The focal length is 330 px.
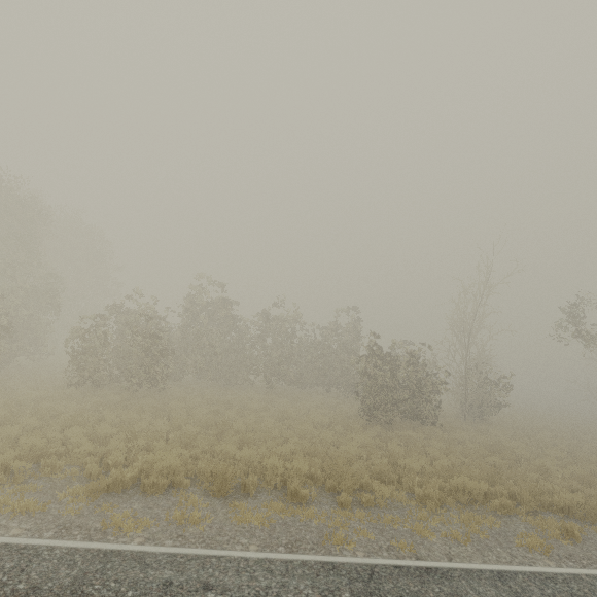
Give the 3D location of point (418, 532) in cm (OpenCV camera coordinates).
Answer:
(257, 507, 695)

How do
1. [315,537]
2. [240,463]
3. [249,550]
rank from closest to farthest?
[249,550]
[315,537]
[240,463]

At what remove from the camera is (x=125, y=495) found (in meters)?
6.94

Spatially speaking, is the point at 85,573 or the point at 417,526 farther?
the point at 417,526

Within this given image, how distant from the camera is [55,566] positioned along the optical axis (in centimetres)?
441

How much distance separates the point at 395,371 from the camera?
18.3 m

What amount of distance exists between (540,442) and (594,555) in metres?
11.6

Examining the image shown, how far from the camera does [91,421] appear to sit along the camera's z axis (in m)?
11.0

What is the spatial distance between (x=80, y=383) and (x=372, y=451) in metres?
13.8

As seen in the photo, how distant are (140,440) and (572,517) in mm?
12252

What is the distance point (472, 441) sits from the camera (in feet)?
53.7

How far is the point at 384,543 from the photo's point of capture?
6.43 m

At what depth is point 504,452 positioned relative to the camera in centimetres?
1398

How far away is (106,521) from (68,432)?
195 inches

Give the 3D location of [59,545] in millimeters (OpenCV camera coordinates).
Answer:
(-3719, 3851, 4902)

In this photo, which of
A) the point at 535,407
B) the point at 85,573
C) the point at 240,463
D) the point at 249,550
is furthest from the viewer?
the point at 535,407

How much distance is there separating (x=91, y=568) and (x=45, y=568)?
1.89 ft

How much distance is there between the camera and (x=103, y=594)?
4.03 meters

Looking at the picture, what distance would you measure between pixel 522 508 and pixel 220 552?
8.12m

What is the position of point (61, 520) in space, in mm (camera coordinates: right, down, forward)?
(-4332, 4074, 5777)

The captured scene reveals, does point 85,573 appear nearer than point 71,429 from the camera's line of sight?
Yes

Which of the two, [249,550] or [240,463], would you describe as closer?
[249,550]
